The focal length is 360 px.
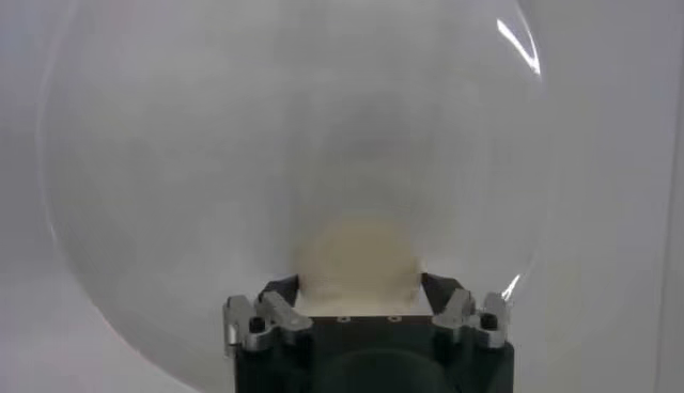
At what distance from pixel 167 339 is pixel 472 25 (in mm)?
281

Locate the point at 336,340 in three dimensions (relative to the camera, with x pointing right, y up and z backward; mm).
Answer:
(-4, -58, -148)

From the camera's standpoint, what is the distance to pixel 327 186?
0.751 ft

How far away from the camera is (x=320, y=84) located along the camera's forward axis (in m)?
0.22

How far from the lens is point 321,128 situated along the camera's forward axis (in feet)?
0.74

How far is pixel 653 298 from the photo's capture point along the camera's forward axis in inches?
12.68

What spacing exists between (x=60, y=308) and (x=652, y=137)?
45.2cm

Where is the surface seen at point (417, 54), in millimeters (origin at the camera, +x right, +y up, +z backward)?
(47, 97, -234)

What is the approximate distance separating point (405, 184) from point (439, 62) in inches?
3.36

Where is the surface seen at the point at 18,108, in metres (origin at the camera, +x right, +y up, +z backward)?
(-0.171, 0.048, -0.184)

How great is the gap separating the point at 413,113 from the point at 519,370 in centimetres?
22.5

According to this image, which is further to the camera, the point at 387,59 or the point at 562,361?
the point at 562,361

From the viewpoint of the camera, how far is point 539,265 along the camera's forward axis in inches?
11.01

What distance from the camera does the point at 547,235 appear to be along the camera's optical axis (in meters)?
0.28

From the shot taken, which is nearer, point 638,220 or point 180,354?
point 180,354

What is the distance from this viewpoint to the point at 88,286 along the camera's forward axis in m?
0.20

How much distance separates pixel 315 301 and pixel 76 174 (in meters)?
0.16

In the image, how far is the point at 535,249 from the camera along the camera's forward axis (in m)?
0.28

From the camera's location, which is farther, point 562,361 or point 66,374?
point 562,361

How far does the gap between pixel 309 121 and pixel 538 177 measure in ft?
0.59

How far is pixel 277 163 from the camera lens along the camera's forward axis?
0.718 ft
